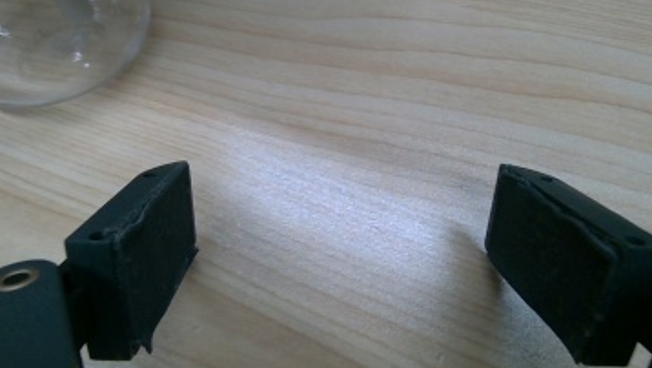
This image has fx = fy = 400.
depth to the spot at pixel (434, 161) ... 0.119 meters
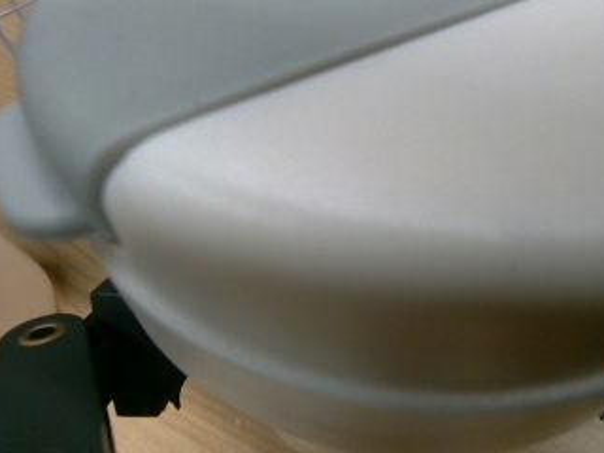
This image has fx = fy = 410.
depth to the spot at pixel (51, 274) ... 0.209 meters
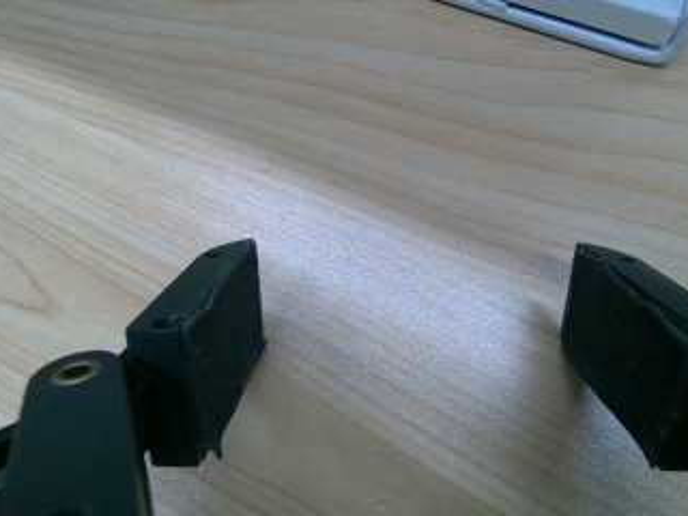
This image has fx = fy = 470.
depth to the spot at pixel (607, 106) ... 0.133 meters
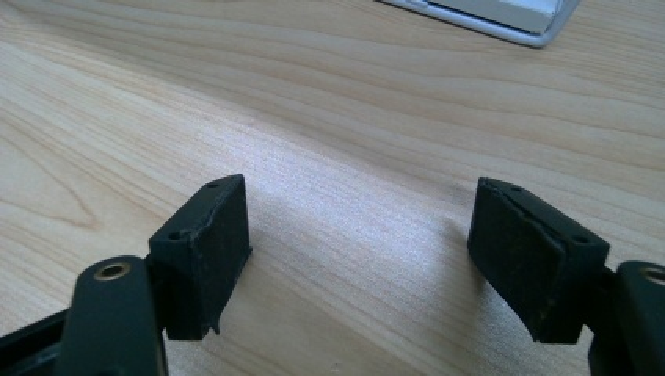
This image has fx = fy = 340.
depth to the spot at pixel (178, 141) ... 0.123 meters
